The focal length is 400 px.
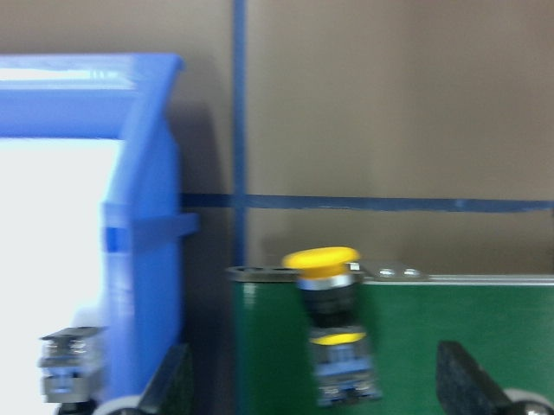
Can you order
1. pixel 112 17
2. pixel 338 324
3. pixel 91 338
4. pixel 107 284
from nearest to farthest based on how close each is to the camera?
pixel 107 284, pixel 338 324, pixel 91 338, pixel 112 17

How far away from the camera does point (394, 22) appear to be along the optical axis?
0.990 ft

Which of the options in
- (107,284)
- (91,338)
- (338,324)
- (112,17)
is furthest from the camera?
(112,17)

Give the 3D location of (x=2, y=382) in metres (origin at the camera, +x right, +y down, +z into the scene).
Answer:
(-0.197, 0.124, 0.283)

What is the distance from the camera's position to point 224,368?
0.312 meters

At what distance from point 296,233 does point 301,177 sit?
43 millimetres

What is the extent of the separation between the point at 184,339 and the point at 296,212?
0.431ft

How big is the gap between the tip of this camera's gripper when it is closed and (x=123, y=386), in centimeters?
8.6

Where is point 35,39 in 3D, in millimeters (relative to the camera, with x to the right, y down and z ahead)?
(-186, -130, 305)

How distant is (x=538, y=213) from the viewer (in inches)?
12.02

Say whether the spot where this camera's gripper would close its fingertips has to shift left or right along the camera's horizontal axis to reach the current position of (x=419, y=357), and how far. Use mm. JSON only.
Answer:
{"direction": "right", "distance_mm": 71}

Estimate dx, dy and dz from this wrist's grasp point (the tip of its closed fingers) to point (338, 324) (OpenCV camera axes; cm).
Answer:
(2.1, 0.9, 7.0)

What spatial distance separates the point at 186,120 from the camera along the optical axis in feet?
1.004

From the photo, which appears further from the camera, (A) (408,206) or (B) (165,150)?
(A) (408,206)

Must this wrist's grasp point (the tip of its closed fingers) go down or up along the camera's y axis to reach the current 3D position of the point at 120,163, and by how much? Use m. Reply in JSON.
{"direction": "up", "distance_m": 0.078}

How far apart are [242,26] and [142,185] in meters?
0.170

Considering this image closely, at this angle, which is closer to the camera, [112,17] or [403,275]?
[403,275]

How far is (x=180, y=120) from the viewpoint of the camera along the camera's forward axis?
306 millimetres

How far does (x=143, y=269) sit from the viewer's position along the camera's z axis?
190 mm

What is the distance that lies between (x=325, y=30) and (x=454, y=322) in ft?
0.732

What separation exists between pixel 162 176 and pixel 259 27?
0.142 m

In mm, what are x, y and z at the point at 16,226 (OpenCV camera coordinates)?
(-183, 12, 279)

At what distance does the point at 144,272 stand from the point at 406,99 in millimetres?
226

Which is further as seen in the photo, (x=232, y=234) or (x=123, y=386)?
(x=232, y=234)

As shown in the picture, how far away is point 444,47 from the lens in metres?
0.302

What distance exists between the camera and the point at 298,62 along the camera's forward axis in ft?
0.996

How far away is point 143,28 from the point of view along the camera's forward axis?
0.997 ft
